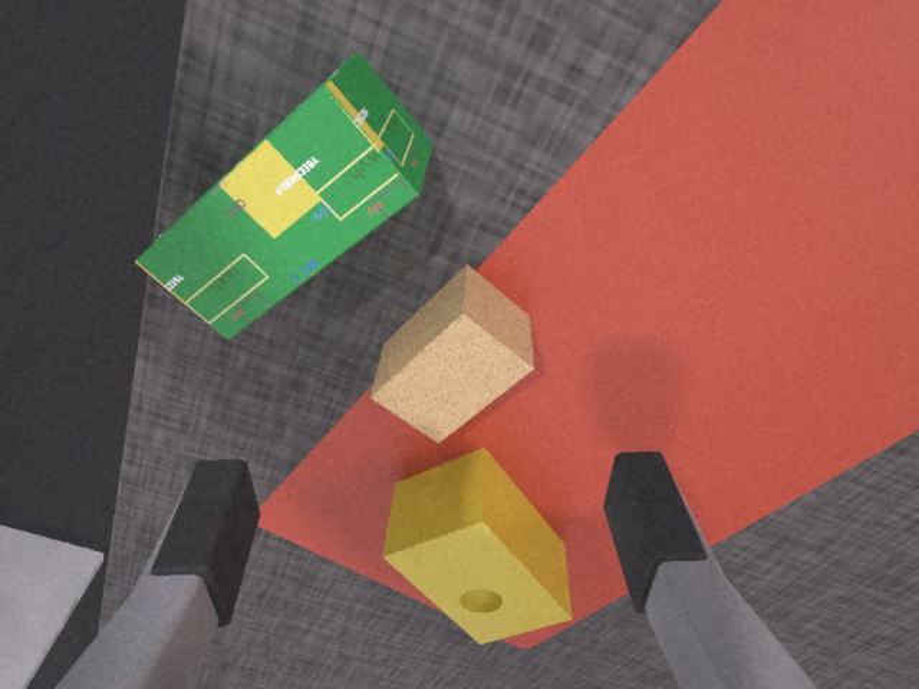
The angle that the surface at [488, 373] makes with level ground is 0 degrees.
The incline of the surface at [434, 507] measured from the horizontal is 90 degrees.
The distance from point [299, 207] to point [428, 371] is 9.5 centimeters.
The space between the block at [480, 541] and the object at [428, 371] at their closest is 5.3 centimeters.
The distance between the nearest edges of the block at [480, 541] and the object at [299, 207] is 15.8 centimeters.
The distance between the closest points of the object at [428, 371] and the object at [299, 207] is 5.5 centimeters.
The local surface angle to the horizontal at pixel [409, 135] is 90 degrees.
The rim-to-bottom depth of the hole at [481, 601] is 0.6 centimeters.
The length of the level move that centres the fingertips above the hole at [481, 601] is 23.6 centimeters.
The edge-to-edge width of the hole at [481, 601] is 2.6 centimeters.
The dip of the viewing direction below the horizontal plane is 54 degrees.
